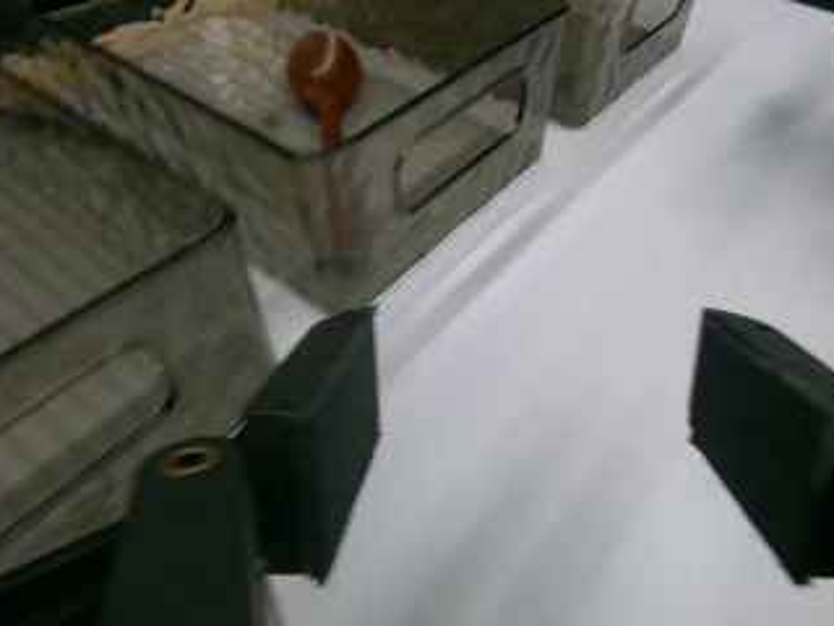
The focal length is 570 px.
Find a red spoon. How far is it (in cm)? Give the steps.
Position in the image: (327, 79)
Edges: (302, 100), (361, 68)
Size in pixels = √((361 - 302)² + (100 - 68)²) = 67 px
True size ≈ 3.8 cm
Distance from the camera = focal length × true size / size in pixels = 570 × 3.8 / 67 = 32.3 cm
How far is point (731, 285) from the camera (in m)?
0.252
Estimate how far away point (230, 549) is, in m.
0.053
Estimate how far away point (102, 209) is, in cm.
21.5
